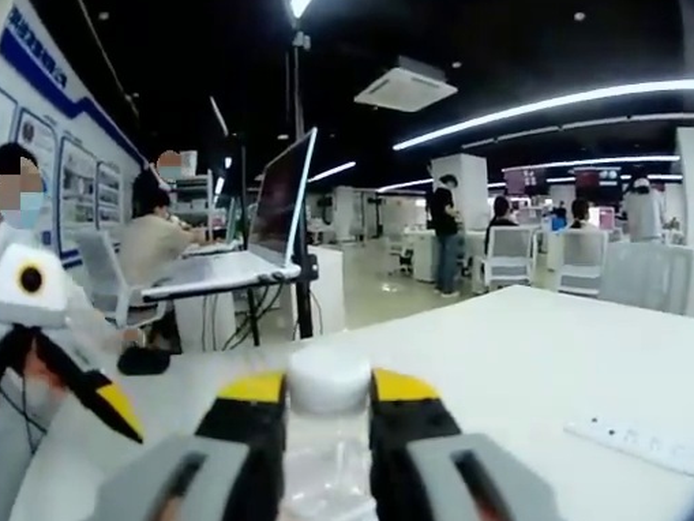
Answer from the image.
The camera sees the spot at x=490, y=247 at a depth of 2443 mm.
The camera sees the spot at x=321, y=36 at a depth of 2112 mm.
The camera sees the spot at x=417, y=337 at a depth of 539 mm.
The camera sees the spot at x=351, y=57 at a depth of 2520 mm.
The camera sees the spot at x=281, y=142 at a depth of 4785 mm.
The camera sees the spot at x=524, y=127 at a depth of 4043 mm.
